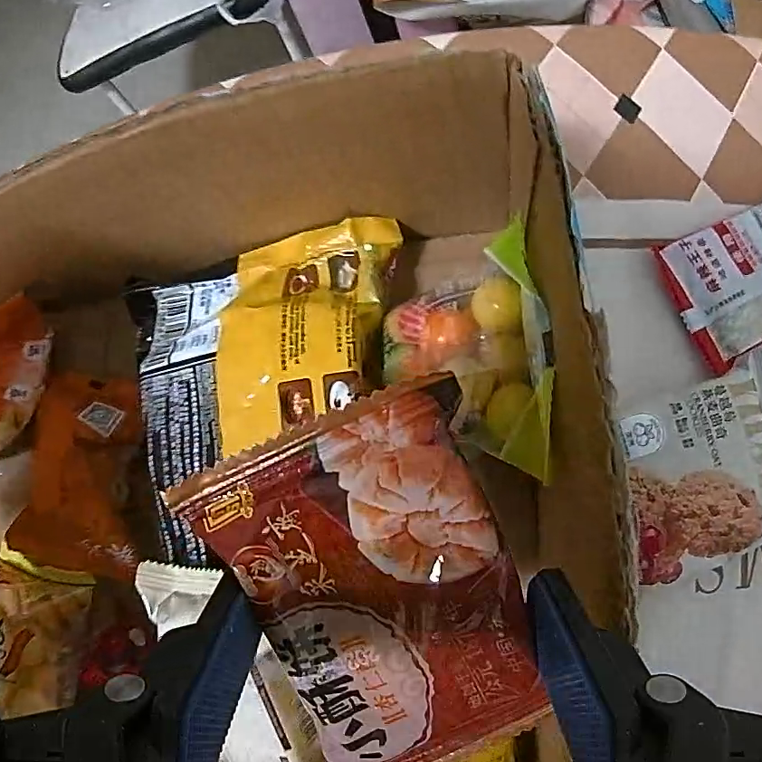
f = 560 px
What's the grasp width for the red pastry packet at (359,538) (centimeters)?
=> 5.0
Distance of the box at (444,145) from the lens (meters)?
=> 0.156
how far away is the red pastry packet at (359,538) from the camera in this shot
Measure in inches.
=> 4.1
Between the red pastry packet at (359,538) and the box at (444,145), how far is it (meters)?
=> 0.123
